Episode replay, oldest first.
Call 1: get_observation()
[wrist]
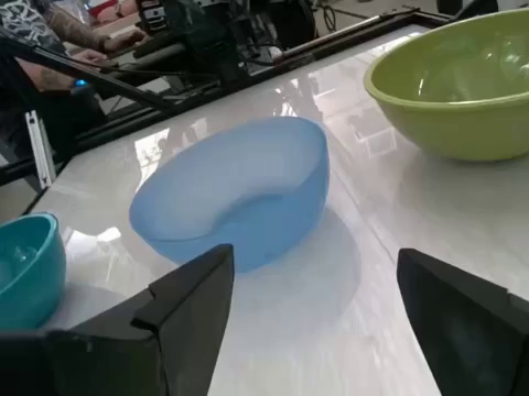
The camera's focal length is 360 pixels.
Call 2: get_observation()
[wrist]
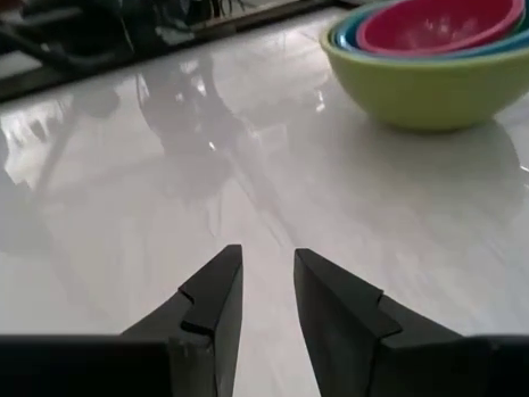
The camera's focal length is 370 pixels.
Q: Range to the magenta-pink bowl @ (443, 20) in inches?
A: 14.1in
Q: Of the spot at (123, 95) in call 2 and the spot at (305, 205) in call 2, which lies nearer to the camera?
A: the spot at (305, 205) in call 2
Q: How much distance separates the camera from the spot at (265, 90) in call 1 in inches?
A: 24.5in
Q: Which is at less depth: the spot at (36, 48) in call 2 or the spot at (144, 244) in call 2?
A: the spot at (144, 244) in call 2
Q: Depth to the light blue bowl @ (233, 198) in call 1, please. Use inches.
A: 13.9in
